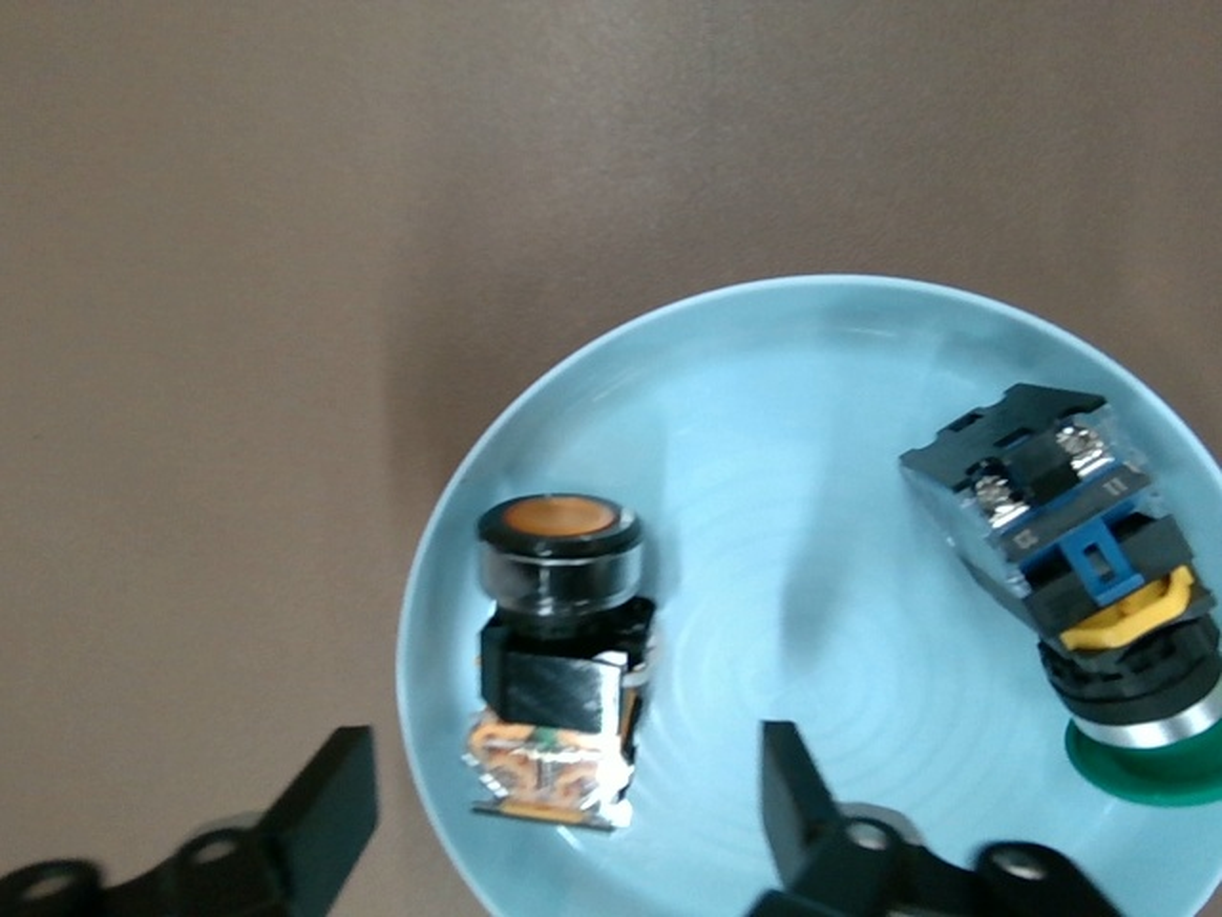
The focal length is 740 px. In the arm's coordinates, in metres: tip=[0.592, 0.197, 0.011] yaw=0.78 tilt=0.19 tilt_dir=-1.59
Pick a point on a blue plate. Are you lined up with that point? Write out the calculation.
Blue plate: at (764, 383)
Spot straight below the gripper: (570, 746)
Offset right in the image ≈ 0.042 m
Offset up in the image ≈ 0.078 m
Image right, in the arm's axes = (cos(yaw), sin(yaw)) = (cos(0.78), sin(0.78)) = (0.711, 0.703)
Image up, in the arm's axes = (-sin(yaw), cos(yaw)) = (-0.703, 0.711)
Move = offset right * image right + offset up * image up = 0.042 * (0.711, 0.703) + 0.078 * (-0.703, 0.711) = (-0.025, 0.085) m
New position = tip + move = (0.592, 0.197) + (-0.025, 0.085) = (0.567, 0.282) m
Distance to move = sqrt((-0.025)^2 + 0.085^2) = 0.089 m
Lined up (within 0.02 m)? 0.089 >= 0.02, so no
